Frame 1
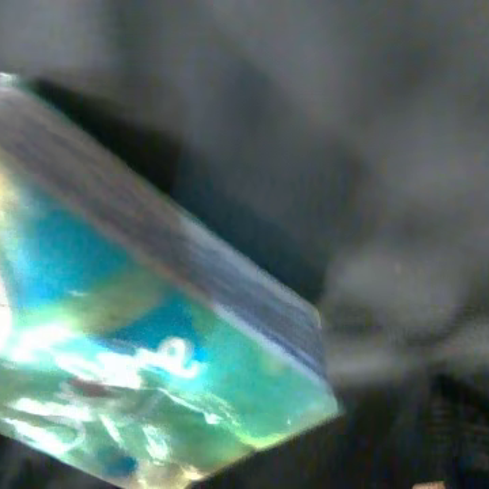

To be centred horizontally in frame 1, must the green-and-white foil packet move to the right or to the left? right
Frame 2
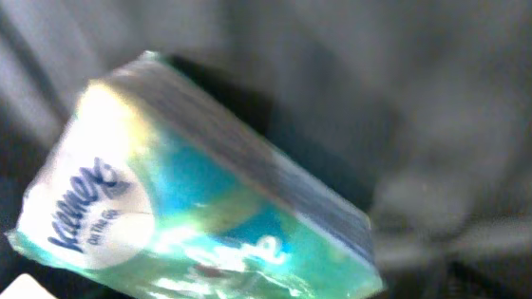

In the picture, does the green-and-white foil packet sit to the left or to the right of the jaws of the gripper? left
